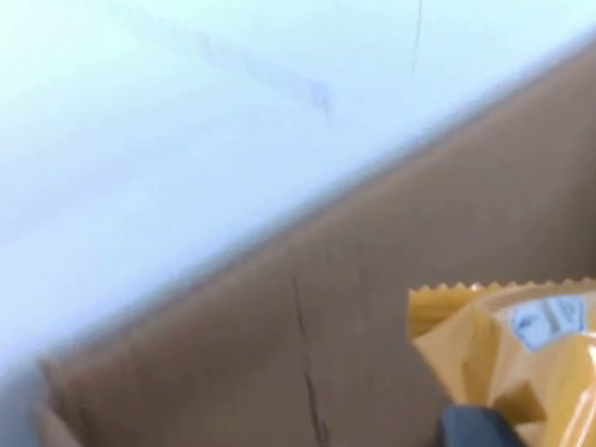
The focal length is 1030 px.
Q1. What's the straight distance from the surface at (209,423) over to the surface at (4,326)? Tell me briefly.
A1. About 8.0cm apart.

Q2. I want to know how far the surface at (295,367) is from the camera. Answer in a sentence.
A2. I'd say 35.1cm.

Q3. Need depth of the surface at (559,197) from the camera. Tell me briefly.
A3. 39.8cm, roughly.

